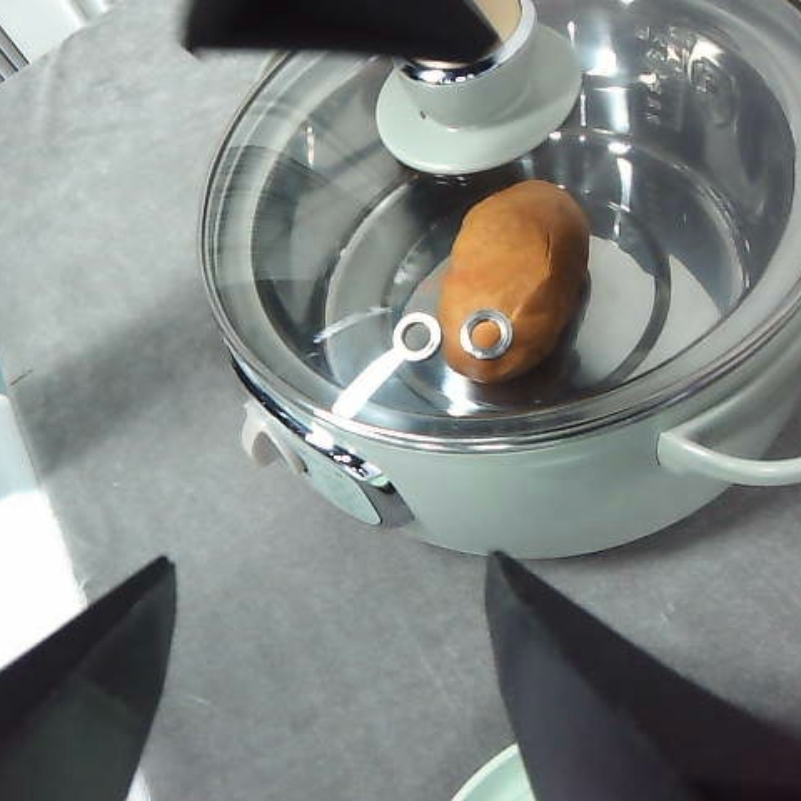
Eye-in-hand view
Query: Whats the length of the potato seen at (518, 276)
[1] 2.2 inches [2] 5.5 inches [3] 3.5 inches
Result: [3]
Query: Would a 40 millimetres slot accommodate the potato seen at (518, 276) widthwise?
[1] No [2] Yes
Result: [1]
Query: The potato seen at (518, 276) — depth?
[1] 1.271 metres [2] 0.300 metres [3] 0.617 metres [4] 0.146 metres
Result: [2]
